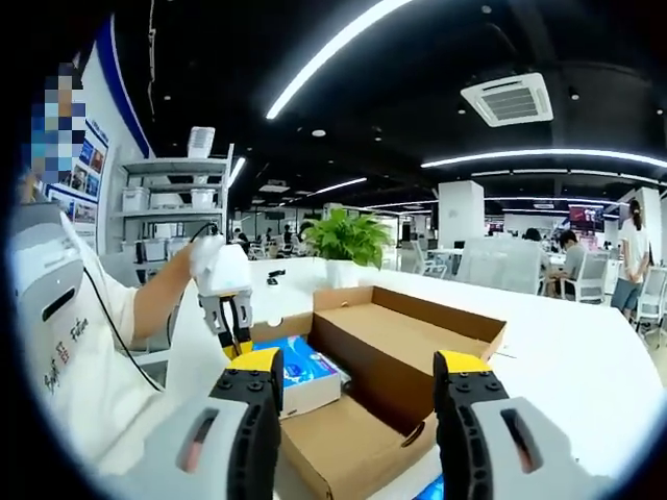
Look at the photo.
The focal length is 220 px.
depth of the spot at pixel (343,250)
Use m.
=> 0.850 metres
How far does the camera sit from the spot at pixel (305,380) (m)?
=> 0.236 metres
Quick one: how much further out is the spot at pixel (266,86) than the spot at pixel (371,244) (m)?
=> 1.045 metres
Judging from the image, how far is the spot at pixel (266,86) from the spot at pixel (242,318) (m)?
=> 2.769 metres
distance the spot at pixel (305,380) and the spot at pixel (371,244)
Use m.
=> 0.675 metres
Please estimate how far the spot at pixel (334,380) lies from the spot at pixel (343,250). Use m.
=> 0.618 metres
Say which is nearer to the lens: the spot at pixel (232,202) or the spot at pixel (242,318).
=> The spot at pixel (242,318)
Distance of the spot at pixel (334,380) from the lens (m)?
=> 0.260 metres
